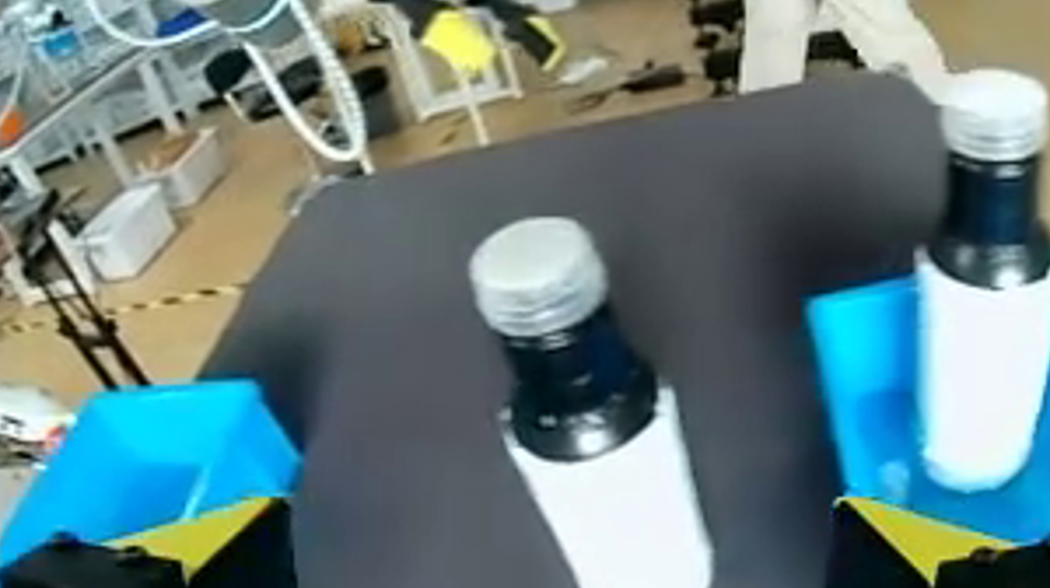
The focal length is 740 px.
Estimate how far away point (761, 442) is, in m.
0.393
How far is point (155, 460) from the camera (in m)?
0.468
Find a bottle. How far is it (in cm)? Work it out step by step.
Location: (589, 421)
Opposite edges: (514, 463), (667, 385)
Apparent size = √((667 − 514)² + (463 − 385)²) = 172 px
Actual size ≈ 6.2 cm
Distance from the camera = focal length × actual size ÷ apparent size = 740 × 6.2 ÷ 172 = 26.7 cm
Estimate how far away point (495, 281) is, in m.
0.229
